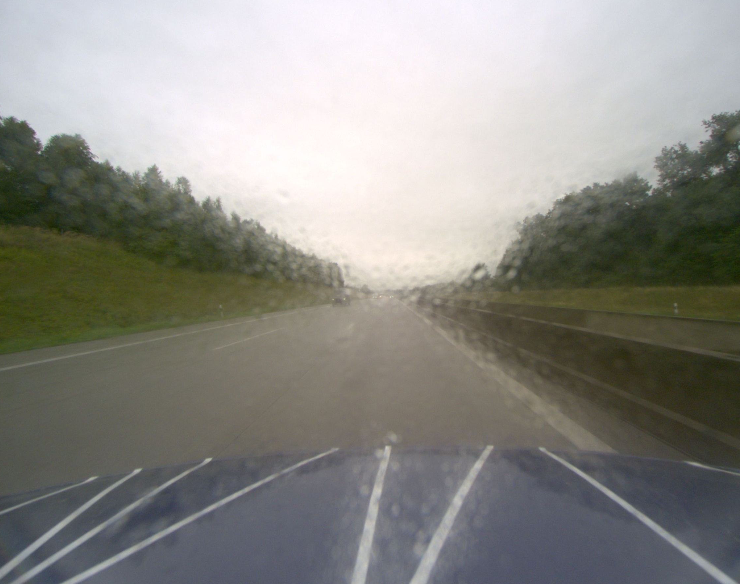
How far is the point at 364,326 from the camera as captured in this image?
585 inches

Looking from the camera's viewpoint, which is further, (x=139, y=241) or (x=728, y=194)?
(x=728, y=194)

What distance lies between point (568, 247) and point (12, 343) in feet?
254

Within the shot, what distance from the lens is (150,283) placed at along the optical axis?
2720cm

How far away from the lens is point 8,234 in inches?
942

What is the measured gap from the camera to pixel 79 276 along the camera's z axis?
22.1 m

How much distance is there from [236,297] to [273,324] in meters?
19.2

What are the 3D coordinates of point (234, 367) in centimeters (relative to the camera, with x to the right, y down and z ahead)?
(-318, 180, 737)

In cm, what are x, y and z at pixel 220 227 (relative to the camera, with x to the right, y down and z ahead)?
(-2124, -923, 4488)

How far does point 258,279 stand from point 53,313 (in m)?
37.4

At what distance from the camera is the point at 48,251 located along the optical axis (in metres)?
23.4

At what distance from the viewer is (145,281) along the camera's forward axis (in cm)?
2672

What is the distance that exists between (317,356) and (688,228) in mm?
52580

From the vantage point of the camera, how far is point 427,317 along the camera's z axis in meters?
19.0

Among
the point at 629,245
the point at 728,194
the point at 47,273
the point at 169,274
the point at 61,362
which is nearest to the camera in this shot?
the point at 61,362

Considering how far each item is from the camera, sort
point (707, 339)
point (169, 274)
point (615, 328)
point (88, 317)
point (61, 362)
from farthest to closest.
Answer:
point (169, 274)
point (88, 317)
point (61, 362)
point (615, 328)
point (707, 339)

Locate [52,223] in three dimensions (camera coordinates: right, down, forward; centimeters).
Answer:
(-3613, -780, 3698)

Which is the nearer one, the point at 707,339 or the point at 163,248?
the point at 707,339

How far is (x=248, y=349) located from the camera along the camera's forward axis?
9.82 meters

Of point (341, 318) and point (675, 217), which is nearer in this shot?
point (341, 318)

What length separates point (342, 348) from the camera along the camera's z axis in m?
9.17

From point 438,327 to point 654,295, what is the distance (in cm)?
3146

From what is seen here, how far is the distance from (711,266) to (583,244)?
25303 millimetres
